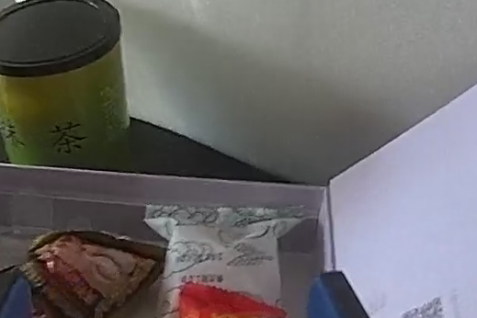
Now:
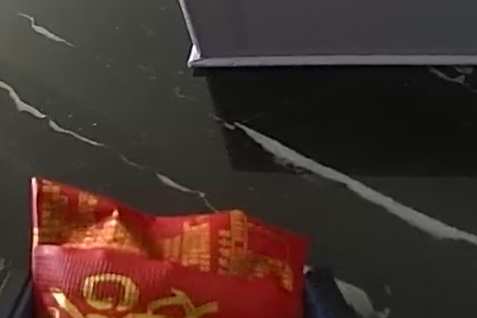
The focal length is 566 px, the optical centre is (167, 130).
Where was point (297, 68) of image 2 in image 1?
out of view
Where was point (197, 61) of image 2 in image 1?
out of view
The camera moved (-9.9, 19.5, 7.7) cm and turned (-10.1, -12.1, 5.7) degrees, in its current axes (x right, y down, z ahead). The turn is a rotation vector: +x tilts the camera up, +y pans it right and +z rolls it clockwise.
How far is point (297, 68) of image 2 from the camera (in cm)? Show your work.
Same point in image 1: out of view, so can't triangulate
Depth ≈ 17.7 cm
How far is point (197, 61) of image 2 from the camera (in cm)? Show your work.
Same point in image 1: out of view, so can't triangulate
Depth ≈ 18.6 cm
